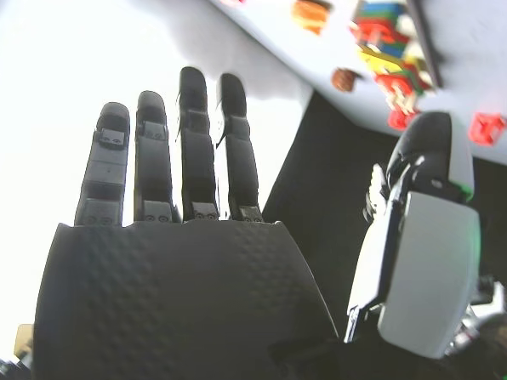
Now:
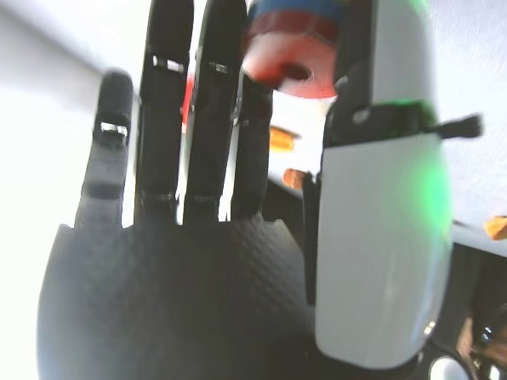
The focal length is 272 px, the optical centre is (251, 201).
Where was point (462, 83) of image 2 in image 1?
out of view
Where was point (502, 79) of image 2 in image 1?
out of view
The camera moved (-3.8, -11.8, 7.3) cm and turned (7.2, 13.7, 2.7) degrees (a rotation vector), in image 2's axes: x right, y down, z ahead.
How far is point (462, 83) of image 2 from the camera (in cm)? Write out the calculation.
Same point in image 1: out of view, so can't triangulate
Depth by eye ≈ 12.4 cm
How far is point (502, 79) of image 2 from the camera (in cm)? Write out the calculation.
Same point in image 1: out of view, so can't triangulate
Depth by eye ≈ 11.3 cm
